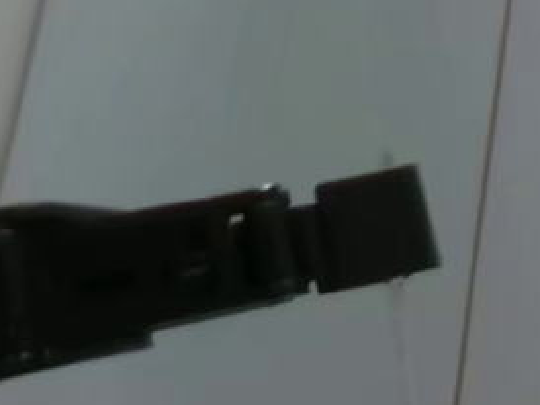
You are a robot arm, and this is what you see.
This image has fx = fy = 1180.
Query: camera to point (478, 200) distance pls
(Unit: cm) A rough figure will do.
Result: I'd estimate 60 centimetres.
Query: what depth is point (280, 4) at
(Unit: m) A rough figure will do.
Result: 0.73 metres, roughly.
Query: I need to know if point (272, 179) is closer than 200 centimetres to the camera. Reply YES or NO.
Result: YES
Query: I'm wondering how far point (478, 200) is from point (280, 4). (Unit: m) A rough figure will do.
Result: Somewhere around 0.20 metres.
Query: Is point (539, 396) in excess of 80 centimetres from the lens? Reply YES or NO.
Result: NO
